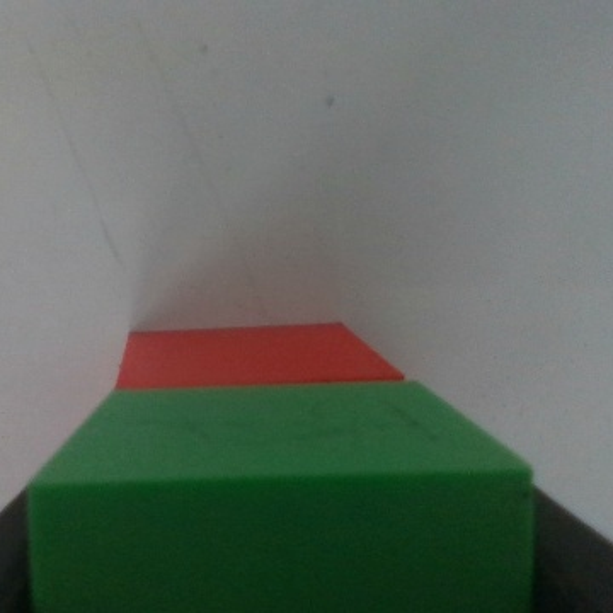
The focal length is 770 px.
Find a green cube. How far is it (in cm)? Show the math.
Pixel: (297, 499)
Opposite edges: (29, 498), (530, 498)
Span in pixels = 530 - 29 = 501 px
Physical span ≈ 6.0 cm
Distance = focal length * physical span / span in pixels = 770 * 6.0 / 501 = 9.2 cm
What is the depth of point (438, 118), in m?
0.17
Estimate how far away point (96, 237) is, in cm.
17.2
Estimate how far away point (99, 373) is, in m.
0.18
